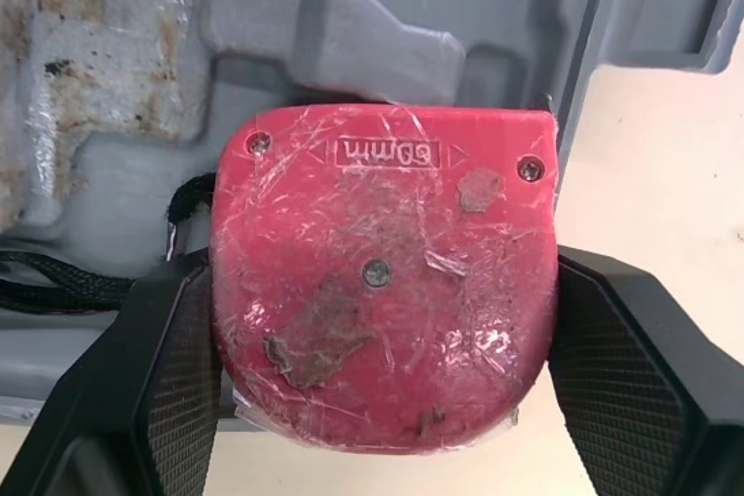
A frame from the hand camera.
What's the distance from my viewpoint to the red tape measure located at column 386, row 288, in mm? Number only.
85
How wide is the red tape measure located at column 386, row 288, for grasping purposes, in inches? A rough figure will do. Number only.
2
